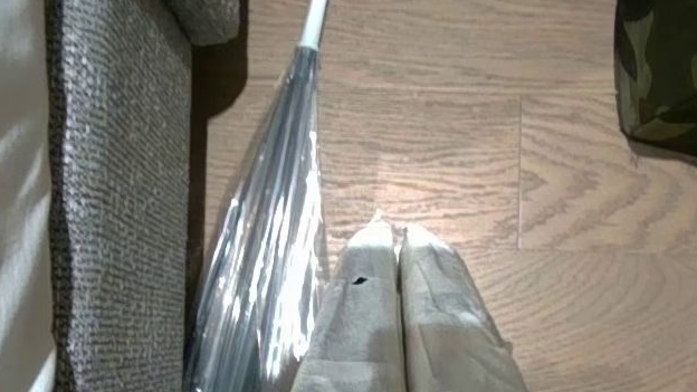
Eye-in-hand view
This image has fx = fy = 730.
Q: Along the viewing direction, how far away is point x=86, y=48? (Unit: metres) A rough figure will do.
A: 0.31 m
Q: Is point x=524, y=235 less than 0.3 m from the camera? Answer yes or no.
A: No
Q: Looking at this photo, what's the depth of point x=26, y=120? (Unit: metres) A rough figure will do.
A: 0.26 m
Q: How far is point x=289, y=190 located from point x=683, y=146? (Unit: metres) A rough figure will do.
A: 0.32 m
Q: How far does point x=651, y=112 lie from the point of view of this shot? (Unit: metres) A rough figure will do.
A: 0.57 m
